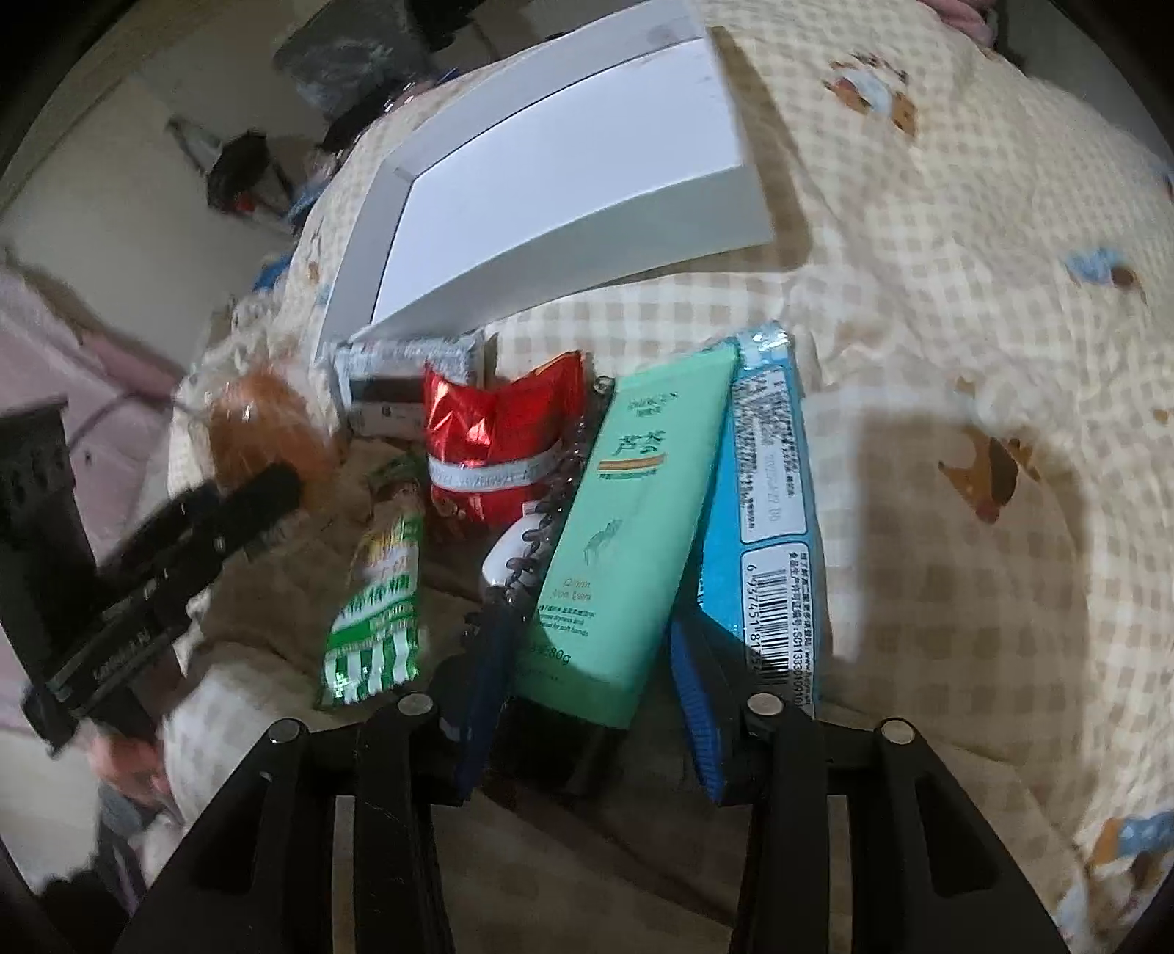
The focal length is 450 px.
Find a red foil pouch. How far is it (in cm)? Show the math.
Position in the image: (495, 445)
Opposite edges: (427, 450), (560, 436)
Size in pixels = √((560 - 427)² + (450 - 436)²) = 134 px
Real size ≈ 5.3 cm
Depth = focal length · real size / size in pixels = 450 · 5.3 / 134 = 17.8 cm
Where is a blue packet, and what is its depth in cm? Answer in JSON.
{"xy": [760, 584], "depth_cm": 10.3}
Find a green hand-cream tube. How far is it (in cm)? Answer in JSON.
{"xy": [593, 641], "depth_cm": 10.6}
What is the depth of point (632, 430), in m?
0.146
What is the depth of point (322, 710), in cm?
11.0
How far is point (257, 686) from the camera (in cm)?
10.9
